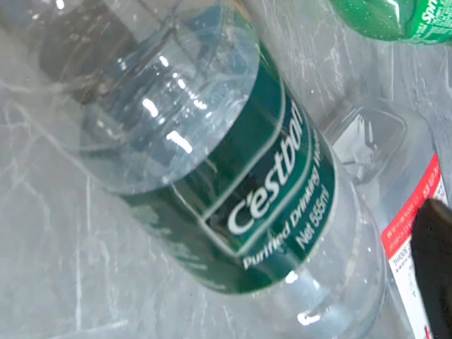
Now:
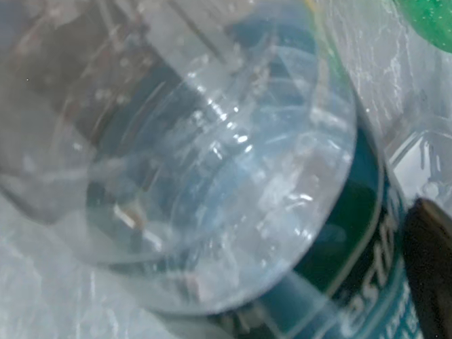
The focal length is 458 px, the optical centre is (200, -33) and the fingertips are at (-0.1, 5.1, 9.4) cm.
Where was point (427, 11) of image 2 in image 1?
[347, 3]
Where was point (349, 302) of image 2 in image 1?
[255, 191]
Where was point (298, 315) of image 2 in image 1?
[216, 194]
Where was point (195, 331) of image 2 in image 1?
[149, 212]
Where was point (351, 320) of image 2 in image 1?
[257, 204]
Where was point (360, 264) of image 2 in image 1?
[262, 164]
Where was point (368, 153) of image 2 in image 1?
[271, 90]
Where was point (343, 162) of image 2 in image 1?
[245, 92]
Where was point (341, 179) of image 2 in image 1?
[243, 102]
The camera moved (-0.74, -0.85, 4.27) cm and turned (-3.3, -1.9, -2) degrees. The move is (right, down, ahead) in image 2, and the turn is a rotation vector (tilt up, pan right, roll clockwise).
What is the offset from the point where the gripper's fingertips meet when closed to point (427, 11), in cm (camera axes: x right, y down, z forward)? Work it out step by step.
In image 1: (347, 3)
Lens distortion: small
With the camera's turn undone = (347, 3) rotated by (3.3, 1.9, 2) degrees = (363, -18)
Disparity in x = 363 - 427 = -64 px
Pixels from centre = 363 - 200 = 163 px
Depth = (focal length · move right - pixels from centre · move ahead) / disparity = (458 · (-0.74) - 163 · 4.27) / (-64) = (-338.92 - 696.01) / (-64) = -1034.93 / (-64) = 16.2 cm
Right of the camera = (x - centre x) · depth / focal length = (427 - 200) · 16.2 / 458 = 8.0 cm
Down from the camera = (y - centre y) · depth / focal length = (11 - (-33)) · 16.2 / 458 = 1.6 cm
Offset = (right, down, depth) - fingertips = (8.0, 1.6, 16.2) - (-0.1, 5.1, 9.4) = (8.1, -3.5, 6.8) cm
Between the fingers? no
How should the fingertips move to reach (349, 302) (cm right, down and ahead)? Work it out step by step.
In image 1: (255, 191)
Lens distortion: small
With the camera's turn undone = (255, 191) rotated by (3.3, 1.9, 2) degrees = (262, 162)
Disparity in y = 162 - 302 = -140 px
Pixels from centre = 162 - (-33) = 195 px
Depth = (focal length · move down - pixels from centre · move ahead) / disparity = (458 · (-0.85) - 195 · 4.27) / (-140) = (-389.3 - 832.65) / (-140) = -1221.95 / (-140) = 8.7 cm
Right of the camera ≈ 2.9 cm
Down from the camera ≈ 6.0 cm
Offset = (right, down, depth) - fingertips = (2.9, 6.0, 8.7) - (-0.1, 5.1, 9.4) = (3.0, 0.9, -0.7) cm
Between the fingers? maybe
